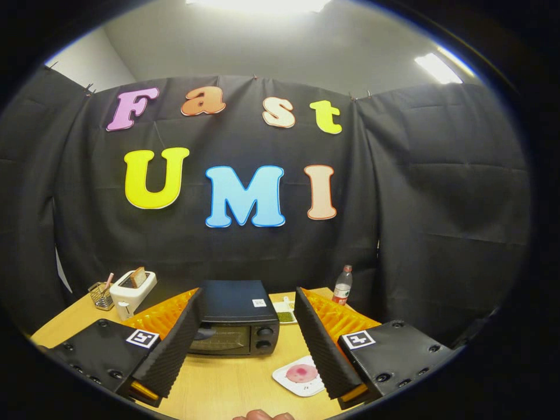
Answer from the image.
Depth to the black box-shaped toaster oven, please. Reply in plain English.
Answer: The camera sees the black box-shaped toaster oven at a depth of 33.9 cm.
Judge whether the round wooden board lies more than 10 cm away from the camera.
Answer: I can't tell, because I don't see any round wooden board.
Find the depth of the surface at [280, 209]. Reply in plain English.
Answer: The camera sees the surface at [280, 209] at a depth of 83.8 cm.
How far into the scene is the surface at [240, 317], counting from the camera? Reply in plain English.
Answer: From the viewpoint of this photo, the surface at [240, 317] is 34.4 cm away.
